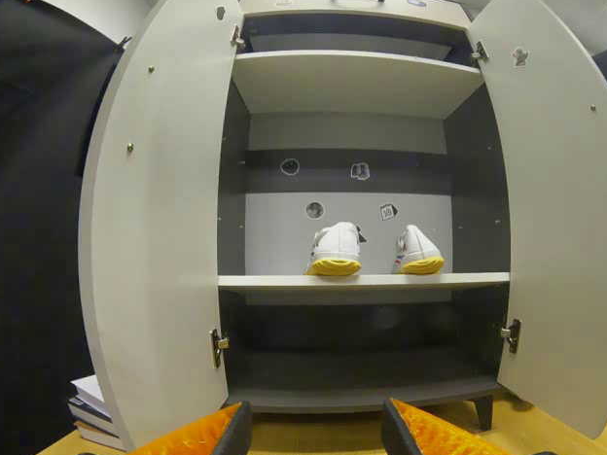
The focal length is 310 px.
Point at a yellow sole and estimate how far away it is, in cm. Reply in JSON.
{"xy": [328, 265], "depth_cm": 43.5}
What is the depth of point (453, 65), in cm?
46.4
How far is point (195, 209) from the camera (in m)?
0.408
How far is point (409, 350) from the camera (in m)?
0.756
